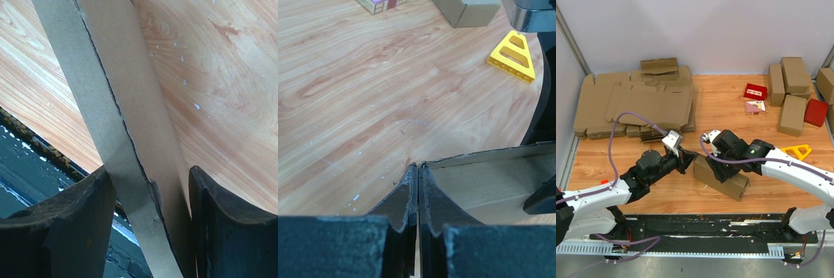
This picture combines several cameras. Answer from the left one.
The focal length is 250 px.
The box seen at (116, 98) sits 102 mm from the camera.
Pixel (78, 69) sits 100 mm from the camera.
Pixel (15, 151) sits 293 mm from the camera.
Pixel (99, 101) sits 102 mm from the camera.
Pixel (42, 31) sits 237 mm from the camera.
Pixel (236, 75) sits 219 mm from the camera.
